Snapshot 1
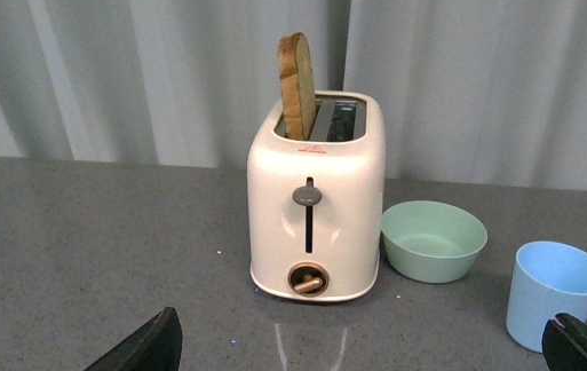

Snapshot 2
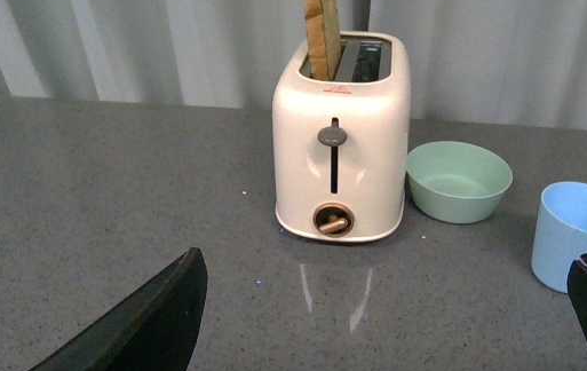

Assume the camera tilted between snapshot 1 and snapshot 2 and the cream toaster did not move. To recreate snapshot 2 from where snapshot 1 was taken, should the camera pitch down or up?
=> down
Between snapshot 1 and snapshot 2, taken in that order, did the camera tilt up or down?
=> down
